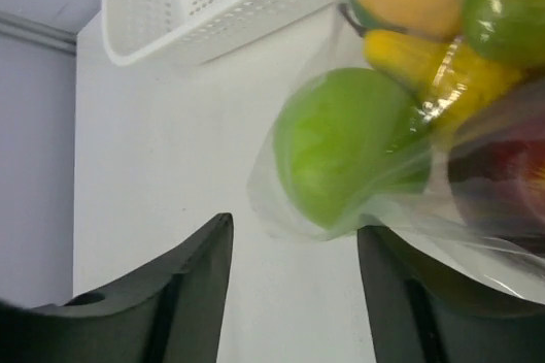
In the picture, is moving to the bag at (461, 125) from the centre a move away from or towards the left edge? away from
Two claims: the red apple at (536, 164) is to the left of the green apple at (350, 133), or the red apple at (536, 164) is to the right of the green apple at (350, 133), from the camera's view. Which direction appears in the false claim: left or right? left
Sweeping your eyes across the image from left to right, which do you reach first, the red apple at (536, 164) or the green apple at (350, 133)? the green apple
